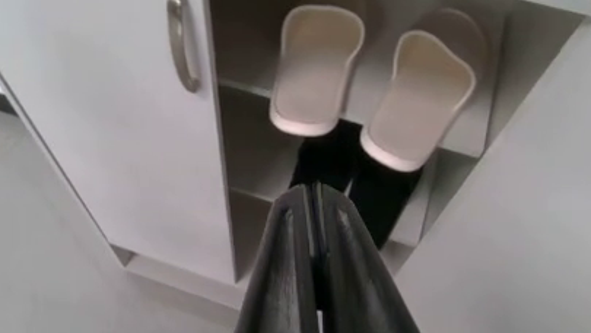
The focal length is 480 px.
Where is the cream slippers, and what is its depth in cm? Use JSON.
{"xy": [315, 64], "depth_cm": 55.4}
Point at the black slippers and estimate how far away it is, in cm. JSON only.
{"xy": [387, 192], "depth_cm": 76.2}
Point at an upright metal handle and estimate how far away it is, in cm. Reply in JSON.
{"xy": [178, 38], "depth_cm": 41.5}
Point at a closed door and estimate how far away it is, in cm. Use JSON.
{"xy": [63, 97], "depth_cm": 57.2}
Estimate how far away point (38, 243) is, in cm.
116.0
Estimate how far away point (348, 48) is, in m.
0.560
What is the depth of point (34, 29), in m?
0.485
